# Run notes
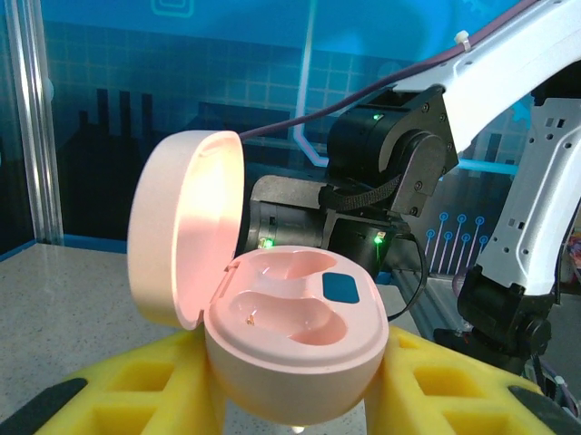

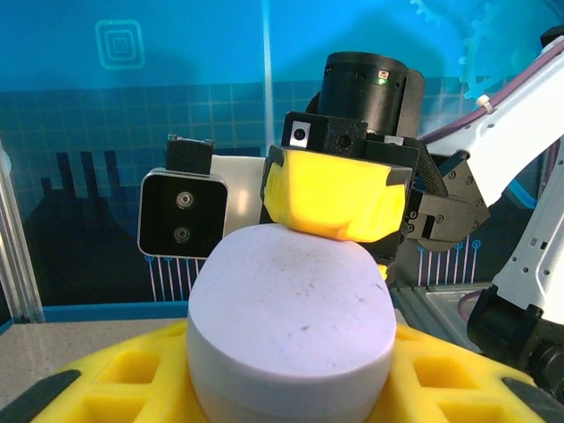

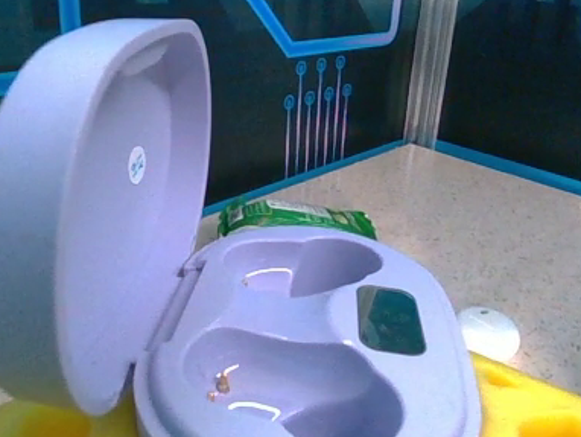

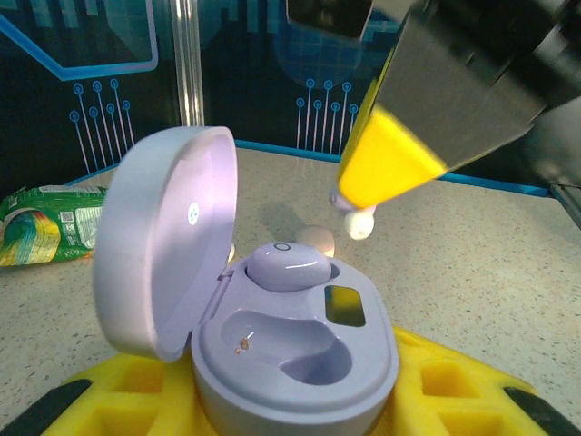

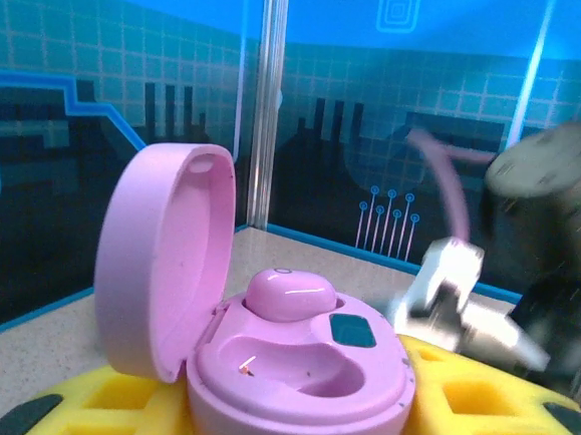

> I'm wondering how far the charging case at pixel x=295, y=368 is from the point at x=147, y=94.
~63 cm
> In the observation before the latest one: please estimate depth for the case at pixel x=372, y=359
~6 cm
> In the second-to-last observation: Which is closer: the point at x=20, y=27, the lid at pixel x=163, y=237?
The lid at pixel x=163, y=237
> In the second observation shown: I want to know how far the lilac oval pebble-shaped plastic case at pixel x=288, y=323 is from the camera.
~6 cm
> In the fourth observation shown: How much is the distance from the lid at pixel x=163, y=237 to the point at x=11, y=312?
~32 cm
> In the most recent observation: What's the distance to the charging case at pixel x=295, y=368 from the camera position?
~7 cm
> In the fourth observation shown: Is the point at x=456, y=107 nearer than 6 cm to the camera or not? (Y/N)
N
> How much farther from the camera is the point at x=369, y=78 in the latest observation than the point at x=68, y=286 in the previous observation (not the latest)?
45 cm
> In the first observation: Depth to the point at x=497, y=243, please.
~39 cm
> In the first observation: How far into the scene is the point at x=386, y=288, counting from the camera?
~66 cm
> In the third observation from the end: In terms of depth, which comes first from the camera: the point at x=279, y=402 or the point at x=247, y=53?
The point at x=279, y=402
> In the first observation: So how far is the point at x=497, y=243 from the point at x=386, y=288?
~30 cm
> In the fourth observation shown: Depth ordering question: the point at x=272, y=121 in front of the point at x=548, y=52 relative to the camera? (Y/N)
N
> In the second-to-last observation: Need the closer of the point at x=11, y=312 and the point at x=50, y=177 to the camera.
The point at x=11, y=312
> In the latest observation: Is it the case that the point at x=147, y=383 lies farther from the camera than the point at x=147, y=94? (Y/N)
N
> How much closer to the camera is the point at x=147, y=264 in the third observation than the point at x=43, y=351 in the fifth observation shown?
35 cm
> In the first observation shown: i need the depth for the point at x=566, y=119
~33 cm
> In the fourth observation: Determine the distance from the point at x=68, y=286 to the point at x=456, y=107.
~35 cm
